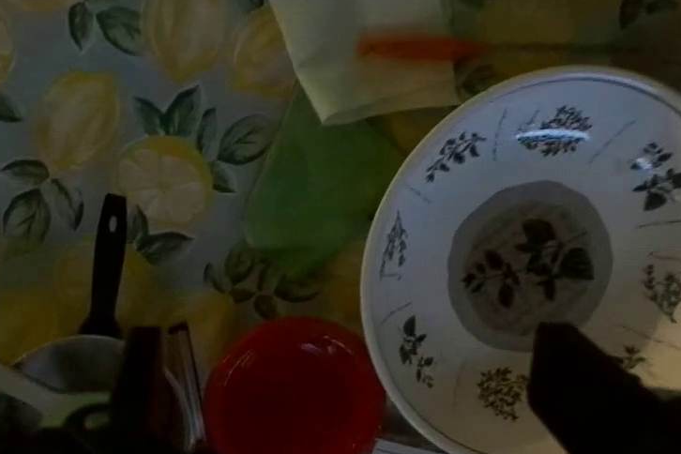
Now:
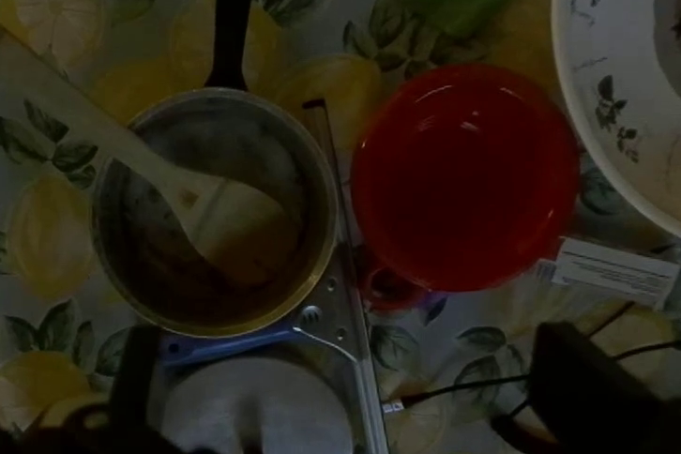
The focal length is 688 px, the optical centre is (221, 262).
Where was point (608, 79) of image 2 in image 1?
[412, 319]
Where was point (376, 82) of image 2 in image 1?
[230, 310]
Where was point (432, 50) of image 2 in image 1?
[277, 286]
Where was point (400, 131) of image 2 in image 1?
[245, 361]
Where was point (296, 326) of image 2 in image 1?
out of view
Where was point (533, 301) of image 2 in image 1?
out of view
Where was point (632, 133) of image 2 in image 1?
[430, 361]
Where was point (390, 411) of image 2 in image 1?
out of view
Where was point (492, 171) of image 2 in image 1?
[322, 385]
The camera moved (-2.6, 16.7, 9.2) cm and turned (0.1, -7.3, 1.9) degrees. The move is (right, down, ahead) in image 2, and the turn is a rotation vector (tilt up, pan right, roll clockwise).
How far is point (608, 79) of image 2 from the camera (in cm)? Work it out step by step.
Same point in image 1: (412, 319)
Lens distortion: small
Without the rotation = (412, 319) rotated by (-0.1, 7.3, -1.9) degrees = (512, 315)
Shift in y = 315 − 79 = 236 px
Pixels from centre = 315 − 262 = 53 px
Depth = (focal length × move down − pixels from centre × move ahead) ÷ shift = (688 × 16.7 − 53 × 9.2) ÷ 236 = (11489.6 − 487.6) ÷ 236 = 11002 ÷ 236 = 46.6 cm
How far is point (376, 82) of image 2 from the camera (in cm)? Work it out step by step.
Same point in image 1: (230, 310)
Lens distortion: small
Without the rotation = (230, 310) rotated by (-0.1, 7.3, -1.9) degrees = (320, 310)
Shift in y = 310 − 82 = 228 px
Pixels from centre = 310 − 262 = 48 px
Depth = (focal length × move down − pixels from centre × move ahead) ÷ shift = (688 × 16.7 − 48 × 9.2) ÷ 228 = (11489.6 − 441.6) ÷ 228 = 11048 ÷ 228 = 48.5 cm
